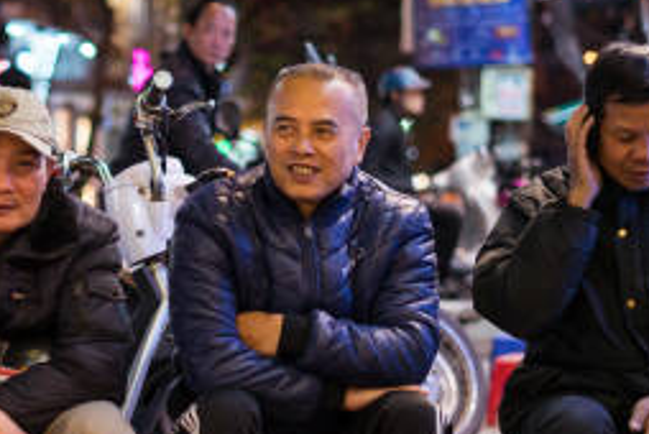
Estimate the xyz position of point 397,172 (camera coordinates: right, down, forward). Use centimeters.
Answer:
(39, -24, 1148)

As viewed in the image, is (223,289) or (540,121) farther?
(540,121)

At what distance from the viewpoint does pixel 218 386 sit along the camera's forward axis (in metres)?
5.25

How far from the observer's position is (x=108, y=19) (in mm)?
42001

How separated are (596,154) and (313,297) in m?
0.83

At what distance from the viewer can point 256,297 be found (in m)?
5.42

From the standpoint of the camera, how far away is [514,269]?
5.44 meters

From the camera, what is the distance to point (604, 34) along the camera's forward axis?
40.7 meters

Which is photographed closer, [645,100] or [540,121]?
[645,100]

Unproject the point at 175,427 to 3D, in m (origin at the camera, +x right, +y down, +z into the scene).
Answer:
(-0.37, 0.53, 5.27)

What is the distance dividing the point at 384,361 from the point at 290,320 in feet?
0.84

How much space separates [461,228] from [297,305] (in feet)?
46.3

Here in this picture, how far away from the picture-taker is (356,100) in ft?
17.8

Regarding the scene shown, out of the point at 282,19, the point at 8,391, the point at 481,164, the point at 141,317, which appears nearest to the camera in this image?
the point at 8,391

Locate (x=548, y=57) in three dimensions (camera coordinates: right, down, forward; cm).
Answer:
(437, -312, 4217)

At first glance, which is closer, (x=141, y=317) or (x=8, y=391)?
(x=8, y=391)

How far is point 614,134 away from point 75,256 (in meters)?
1.42

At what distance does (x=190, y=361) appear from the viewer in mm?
5314

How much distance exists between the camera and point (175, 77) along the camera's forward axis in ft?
28.9

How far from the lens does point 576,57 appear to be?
39005 mm

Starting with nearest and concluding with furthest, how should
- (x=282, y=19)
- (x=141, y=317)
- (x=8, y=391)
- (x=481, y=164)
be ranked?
1. (x=8, y=391)
2. (x=141, y=317)
3. (x=481, y=164)
4. (x=282, y=19)

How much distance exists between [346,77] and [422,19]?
1835 cm

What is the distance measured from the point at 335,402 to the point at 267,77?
137ft
